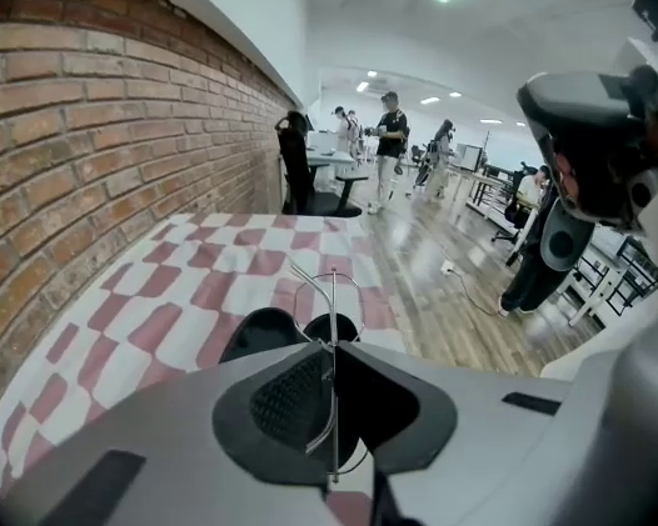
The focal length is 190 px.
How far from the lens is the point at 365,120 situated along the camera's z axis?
3715mm

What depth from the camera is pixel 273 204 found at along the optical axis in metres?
1.755

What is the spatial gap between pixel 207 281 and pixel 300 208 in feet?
3.644

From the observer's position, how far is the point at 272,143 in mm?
1498

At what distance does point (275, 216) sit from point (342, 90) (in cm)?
483.8

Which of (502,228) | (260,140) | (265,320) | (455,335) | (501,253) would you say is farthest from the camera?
(502,228)

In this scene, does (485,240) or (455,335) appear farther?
(485,240)

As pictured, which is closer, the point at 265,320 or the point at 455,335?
the point at 265,320

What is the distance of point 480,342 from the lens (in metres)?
0.991

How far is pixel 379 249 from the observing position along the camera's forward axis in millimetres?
1810

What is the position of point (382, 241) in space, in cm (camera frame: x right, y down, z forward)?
(55.9, -22.0, 193.1)

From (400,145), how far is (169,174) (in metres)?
2.317

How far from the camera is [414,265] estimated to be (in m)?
1.625

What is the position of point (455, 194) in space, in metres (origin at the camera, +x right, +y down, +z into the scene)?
(2.680, -1.412, 3.384)

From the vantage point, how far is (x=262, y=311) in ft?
0.738

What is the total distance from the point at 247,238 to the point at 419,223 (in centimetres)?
245.9

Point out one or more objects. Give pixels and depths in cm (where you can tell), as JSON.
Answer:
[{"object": "thin wire glasses", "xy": [330, 301]}, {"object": "case", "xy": [258, 334], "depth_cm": 21.5}]

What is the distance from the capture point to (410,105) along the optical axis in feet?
11.292
